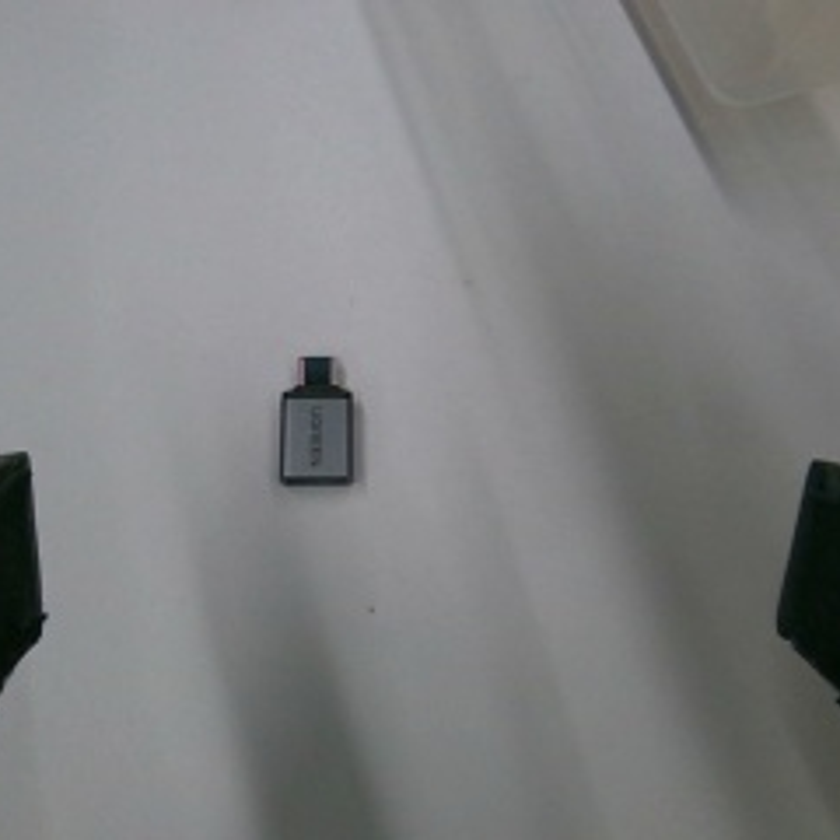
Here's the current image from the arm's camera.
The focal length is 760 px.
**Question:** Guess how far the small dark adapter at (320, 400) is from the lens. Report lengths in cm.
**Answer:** 15.3 cm

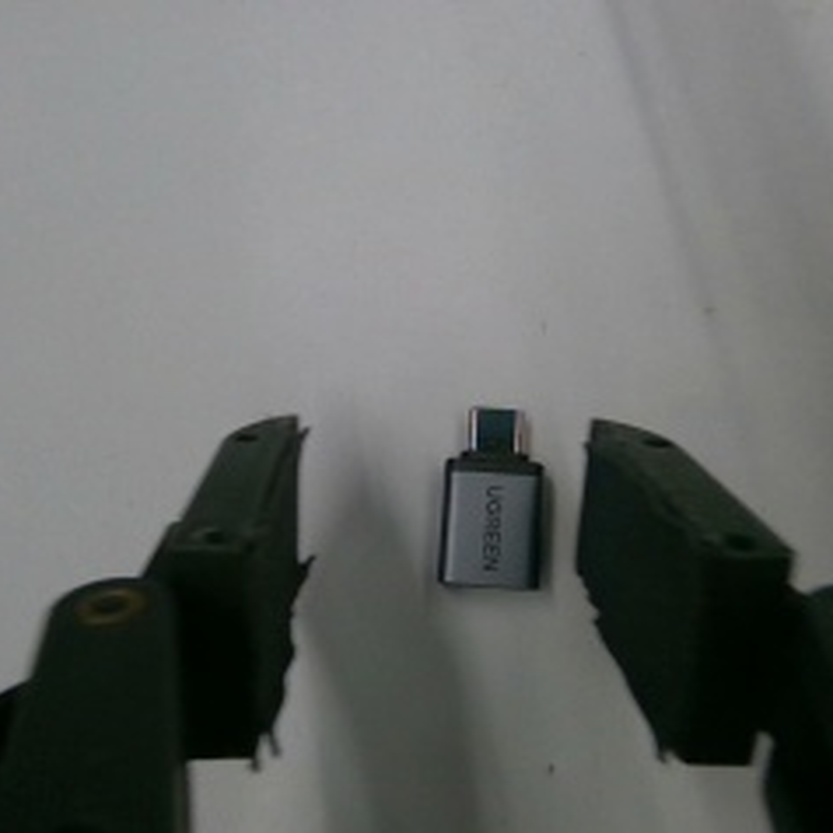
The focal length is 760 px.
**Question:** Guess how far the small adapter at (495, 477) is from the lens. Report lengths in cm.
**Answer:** 11.1 cm

